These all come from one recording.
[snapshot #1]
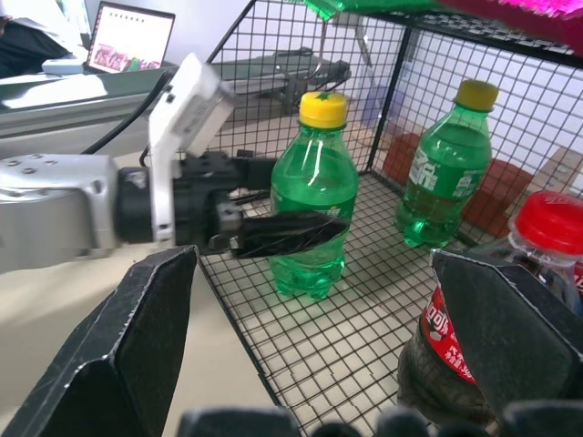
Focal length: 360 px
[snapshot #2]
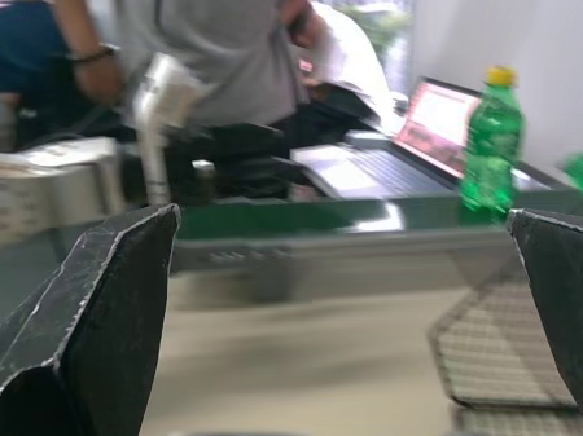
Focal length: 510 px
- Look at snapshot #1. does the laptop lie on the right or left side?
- left
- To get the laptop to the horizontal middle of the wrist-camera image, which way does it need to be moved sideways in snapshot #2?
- left
